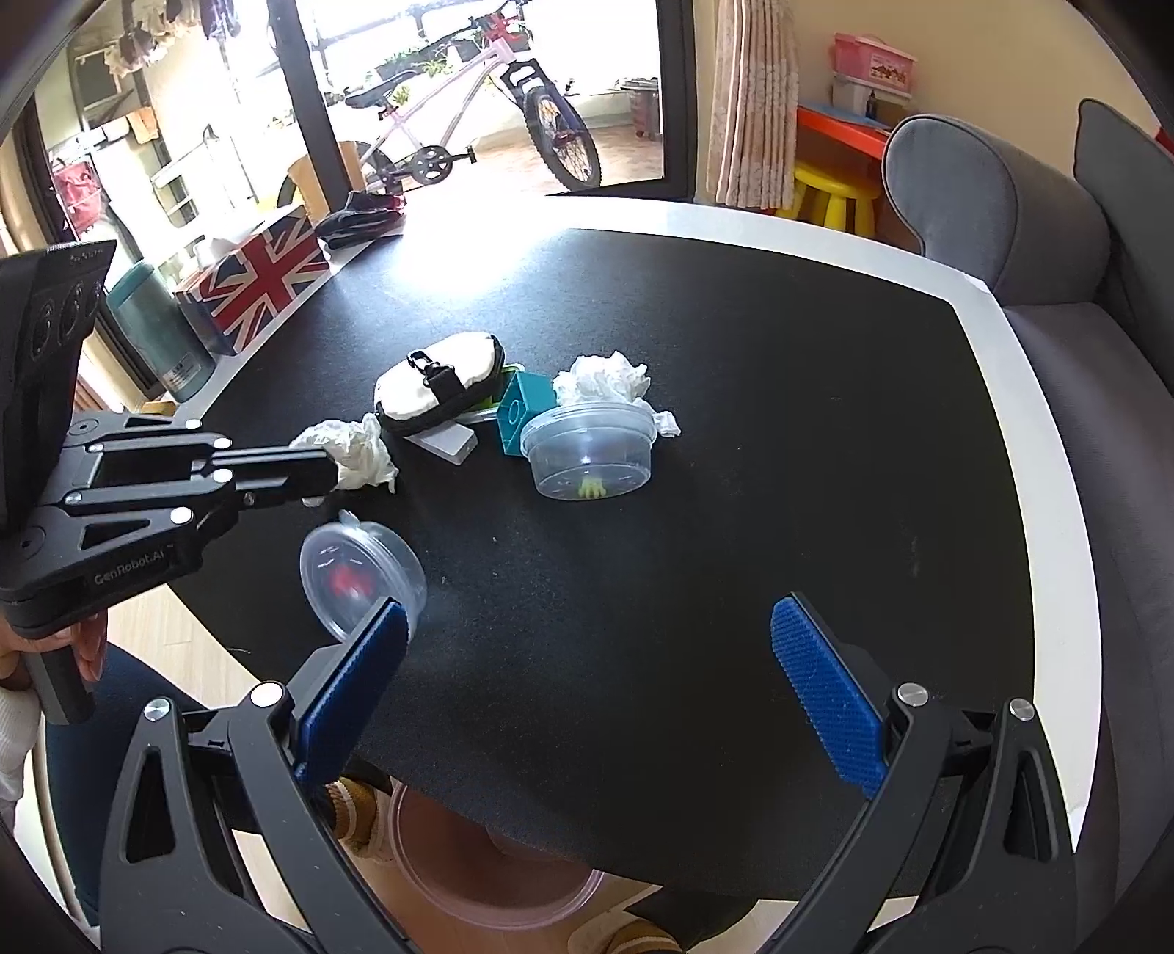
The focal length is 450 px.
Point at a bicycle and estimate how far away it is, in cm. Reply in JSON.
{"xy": [572, 140], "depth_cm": 134.5}
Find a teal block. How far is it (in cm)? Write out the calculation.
Position in the image: (527, 395)
Edge pixels: (504, 451), (542, 375)
Span in the image = sqrt((542 - 504)^2 + (451 - 375)^2) = 85 px
Real span ≈ 4.3 cm
Depth = focal length * real span / span in the image = 450 * 4.3 / 85 = 22.8 cm
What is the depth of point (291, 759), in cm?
5.4
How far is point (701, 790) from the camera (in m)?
0.137
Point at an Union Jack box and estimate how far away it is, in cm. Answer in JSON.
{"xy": [234, 299], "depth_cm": 33.6}
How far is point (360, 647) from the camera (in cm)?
8.5
